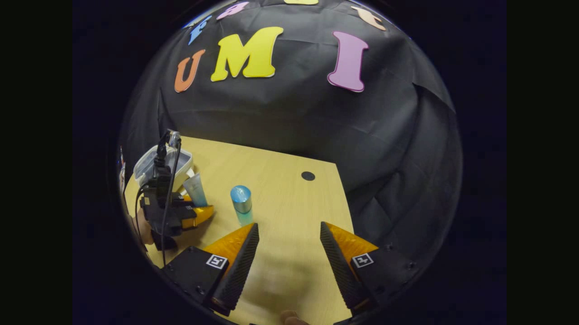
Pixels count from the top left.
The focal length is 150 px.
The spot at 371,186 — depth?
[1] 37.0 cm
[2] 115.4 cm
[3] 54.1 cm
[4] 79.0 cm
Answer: [4]
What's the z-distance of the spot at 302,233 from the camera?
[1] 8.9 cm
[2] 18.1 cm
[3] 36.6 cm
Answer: [3]
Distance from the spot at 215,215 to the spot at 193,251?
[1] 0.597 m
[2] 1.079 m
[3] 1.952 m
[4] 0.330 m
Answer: [4]
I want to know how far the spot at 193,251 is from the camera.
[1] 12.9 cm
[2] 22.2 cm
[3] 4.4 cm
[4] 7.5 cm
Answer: [4]
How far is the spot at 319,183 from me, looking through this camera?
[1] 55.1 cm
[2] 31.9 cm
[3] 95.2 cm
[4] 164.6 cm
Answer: [1]
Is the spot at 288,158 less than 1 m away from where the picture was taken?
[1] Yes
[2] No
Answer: [1]
